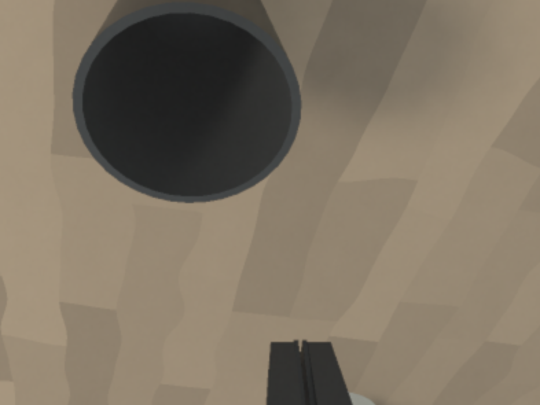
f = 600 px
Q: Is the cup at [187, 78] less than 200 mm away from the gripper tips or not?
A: yes
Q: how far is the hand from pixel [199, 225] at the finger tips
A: Close to 233 mm.
